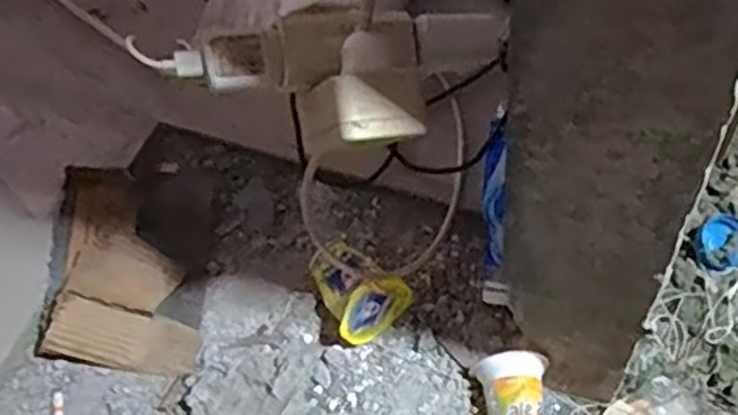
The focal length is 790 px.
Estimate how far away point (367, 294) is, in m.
0.711
